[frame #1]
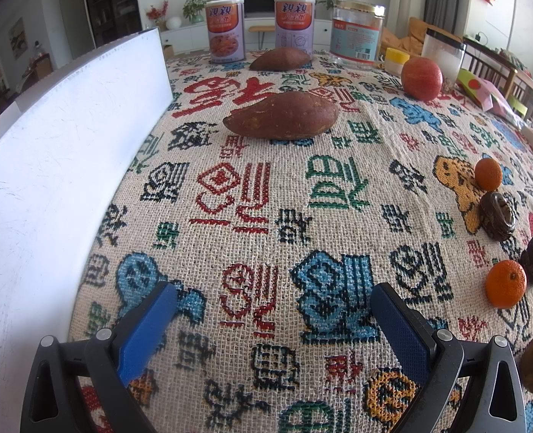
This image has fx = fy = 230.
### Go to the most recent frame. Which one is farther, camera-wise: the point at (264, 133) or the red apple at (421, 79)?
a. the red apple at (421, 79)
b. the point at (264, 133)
a

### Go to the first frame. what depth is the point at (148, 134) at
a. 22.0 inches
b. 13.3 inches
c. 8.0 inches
c

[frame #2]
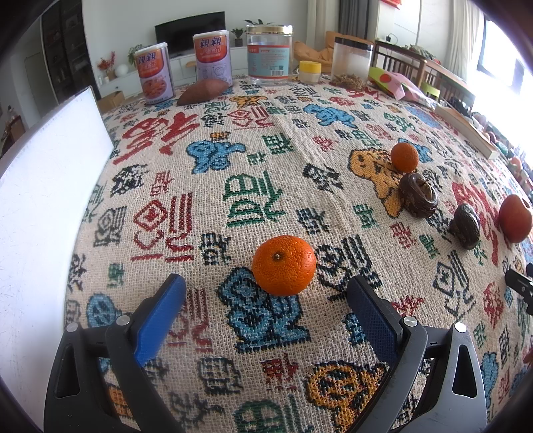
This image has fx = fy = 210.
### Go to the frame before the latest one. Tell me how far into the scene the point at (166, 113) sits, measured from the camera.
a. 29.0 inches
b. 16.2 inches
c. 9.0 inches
c

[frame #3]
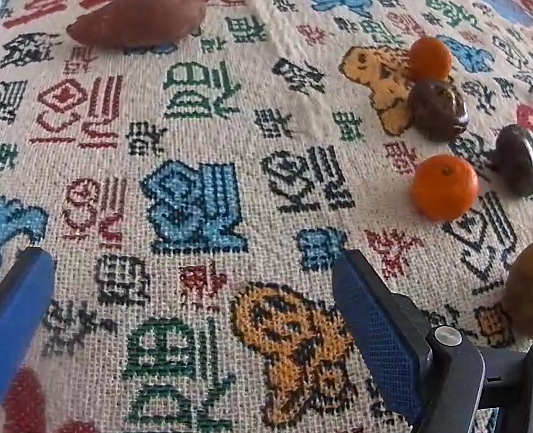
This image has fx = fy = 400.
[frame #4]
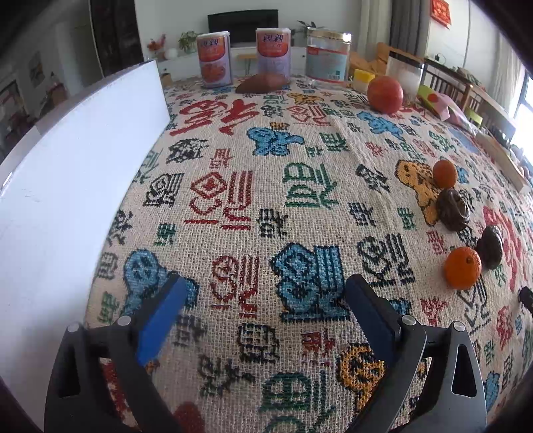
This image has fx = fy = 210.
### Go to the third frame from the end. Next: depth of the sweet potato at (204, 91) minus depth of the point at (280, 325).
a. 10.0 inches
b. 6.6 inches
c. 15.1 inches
b

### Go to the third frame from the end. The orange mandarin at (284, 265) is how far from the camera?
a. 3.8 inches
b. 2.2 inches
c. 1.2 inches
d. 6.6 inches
a

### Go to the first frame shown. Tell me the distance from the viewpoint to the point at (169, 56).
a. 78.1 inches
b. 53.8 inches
a

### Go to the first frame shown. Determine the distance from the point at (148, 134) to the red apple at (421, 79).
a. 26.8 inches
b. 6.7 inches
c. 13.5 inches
c

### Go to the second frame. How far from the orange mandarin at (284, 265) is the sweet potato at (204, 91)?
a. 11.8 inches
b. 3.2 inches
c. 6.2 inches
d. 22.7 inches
a

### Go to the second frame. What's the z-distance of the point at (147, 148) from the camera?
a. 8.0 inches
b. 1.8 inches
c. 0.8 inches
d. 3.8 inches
a

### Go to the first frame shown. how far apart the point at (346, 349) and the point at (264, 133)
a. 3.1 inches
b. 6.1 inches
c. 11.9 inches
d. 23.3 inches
b

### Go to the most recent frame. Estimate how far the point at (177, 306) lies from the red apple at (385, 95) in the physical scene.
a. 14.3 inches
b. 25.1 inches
a

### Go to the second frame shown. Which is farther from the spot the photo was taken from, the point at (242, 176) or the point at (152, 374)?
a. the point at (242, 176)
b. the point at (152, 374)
a

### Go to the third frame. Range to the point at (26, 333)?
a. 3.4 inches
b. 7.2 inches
a

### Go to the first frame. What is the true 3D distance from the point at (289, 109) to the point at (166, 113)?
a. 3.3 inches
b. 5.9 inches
b

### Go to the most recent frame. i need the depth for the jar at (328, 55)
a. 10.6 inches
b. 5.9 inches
a

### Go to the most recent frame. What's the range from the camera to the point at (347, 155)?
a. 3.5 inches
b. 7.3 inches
b

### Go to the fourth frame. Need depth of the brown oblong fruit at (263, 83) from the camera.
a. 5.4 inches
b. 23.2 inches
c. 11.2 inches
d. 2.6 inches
c

